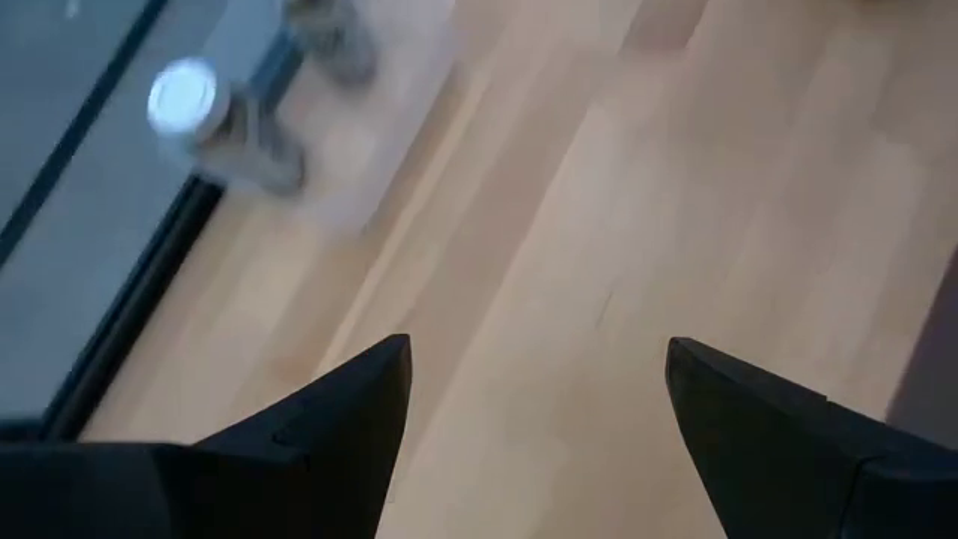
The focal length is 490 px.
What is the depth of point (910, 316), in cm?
31.7
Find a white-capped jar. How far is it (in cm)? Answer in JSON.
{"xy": [207, 119], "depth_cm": 28.4}
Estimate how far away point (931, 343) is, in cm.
31.2
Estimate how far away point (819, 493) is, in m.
0.062
